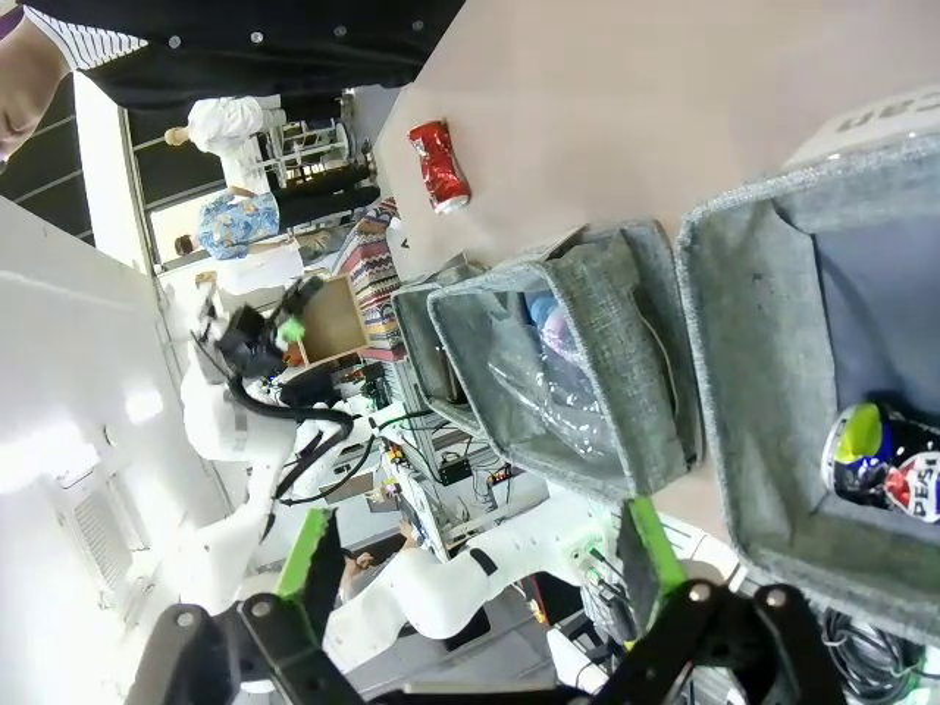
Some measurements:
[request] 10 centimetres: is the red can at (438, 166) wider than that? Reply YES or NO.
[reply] NO
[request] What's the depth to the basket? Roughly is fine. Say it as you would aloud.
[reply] thirty centimetres
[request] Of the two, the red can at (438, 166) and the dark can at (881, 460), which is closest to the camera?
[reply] the dark can
